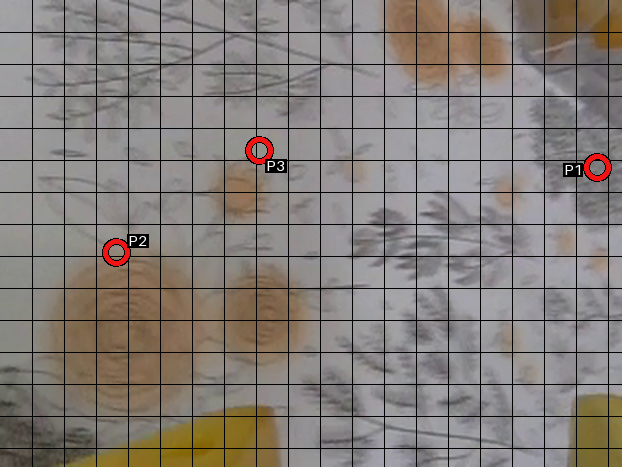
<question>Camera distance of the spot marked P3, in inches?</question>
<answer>9.6 inches</answer>
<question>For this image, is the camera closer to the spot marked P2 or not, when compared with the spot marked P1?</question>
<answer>Yes</answer>
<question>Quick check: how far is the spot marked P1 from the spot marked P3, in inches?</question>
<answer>8.5 inches</answer>
